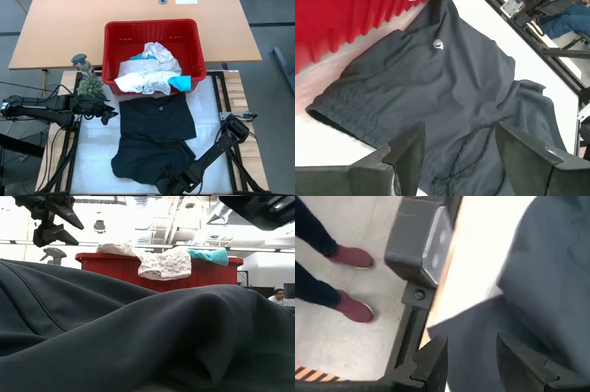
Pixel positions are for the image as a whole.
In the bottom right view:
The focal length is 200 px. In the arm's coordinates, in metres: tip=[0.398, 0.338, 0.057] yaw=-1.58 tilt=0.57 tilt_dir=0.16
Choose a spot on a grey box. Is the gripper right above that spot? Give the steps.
Grey box: pixel (421, 242)
Going straight down, the gripper lands at: (472, 343)
Gap right in the image: about -0.029 m
Gap up in the image: about 0.058 m
Image right, in the arm's axes = (cos(yaw), sin(yaw)) = (cos(-1.58), sin(-1.58)) = (-0.009, -1.000)
Image up, in the arm's axes = (-sin(yaw), cos(yaw)) = (1.000, -0.009)
Move = gap right * image right + gap up * image up = -0.029 * (-0.009, -1.000) + 0.058 * (1.000, -0.009) = (0.058, 0.028) m
New position = tip + move = (0.398, 0.338) + (0.058, 0.028) = (0.456, 0.366) m
Distance to move = sqrt(0.058^2 + 0.028^2) = 0.064 m
Lined up (within 0.02 m)? 0.064 >= 0.02, so no
